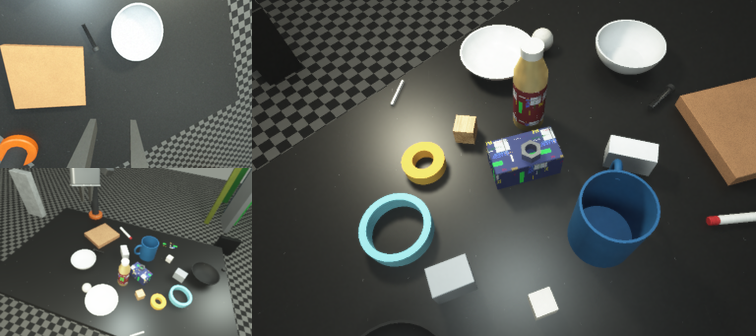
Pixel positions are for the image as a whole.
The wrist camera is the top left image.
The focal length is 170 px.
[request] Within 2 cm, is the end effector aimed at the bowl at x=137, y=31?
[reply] no
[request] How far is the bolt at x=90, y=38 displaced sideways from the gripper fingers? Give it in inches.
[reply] I'd say 2.7 in to the left.
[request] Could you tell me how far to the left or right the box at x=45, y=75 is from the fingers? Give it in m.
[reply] Looks like 0.167 m to the left.
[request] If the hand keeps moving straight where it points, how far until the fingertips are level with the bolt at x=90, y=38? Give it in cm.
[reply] 26.2 cm ahead.
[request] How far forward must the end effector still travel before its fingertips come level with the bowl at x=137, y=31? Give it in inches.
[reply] The bowl at x=137, y=31: 11.8 in.
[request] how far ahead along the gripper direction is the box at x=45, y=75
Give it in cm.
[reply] 21.3 cm along the approach axis.
